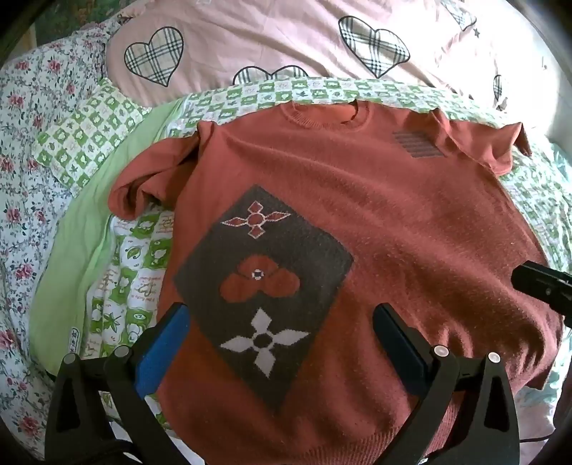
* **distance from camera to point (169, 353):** 0.077m.
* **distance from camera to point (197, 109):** 0.448m.
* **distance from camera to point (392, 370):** 0.137m.
